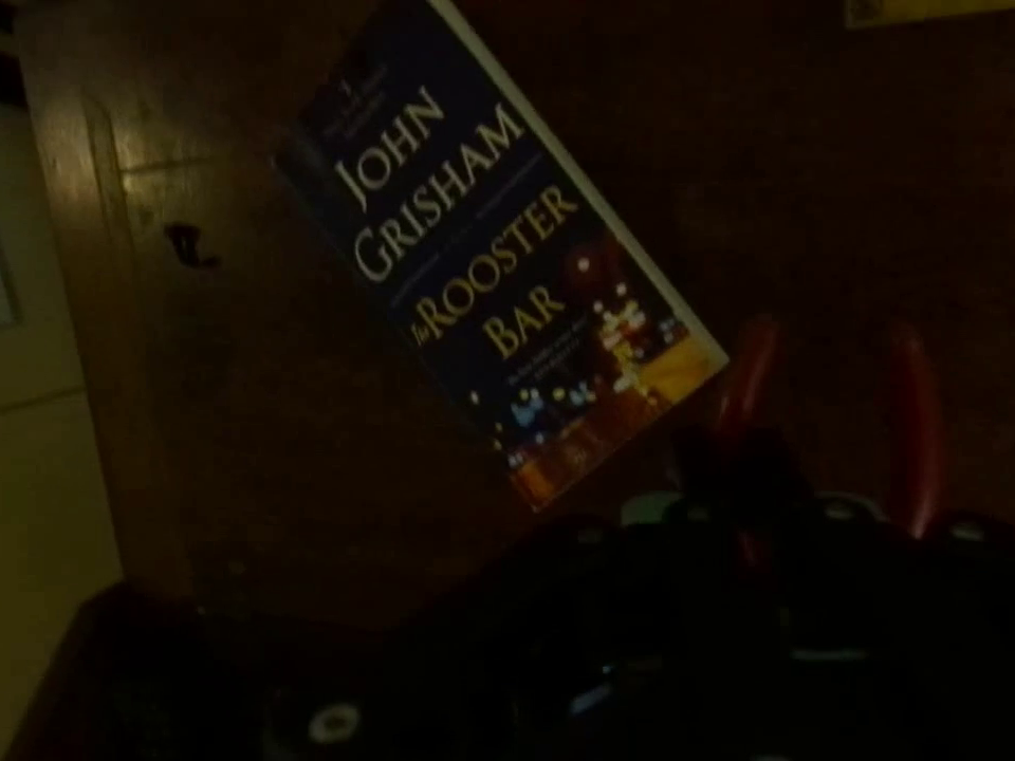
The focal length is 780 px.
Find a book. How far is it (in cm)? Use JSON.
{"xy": [468, 253], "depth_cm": 31.2}
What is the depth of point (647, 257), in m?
0.297
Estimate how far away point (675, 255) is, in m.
0.311
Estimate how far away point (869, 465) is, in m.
0.299
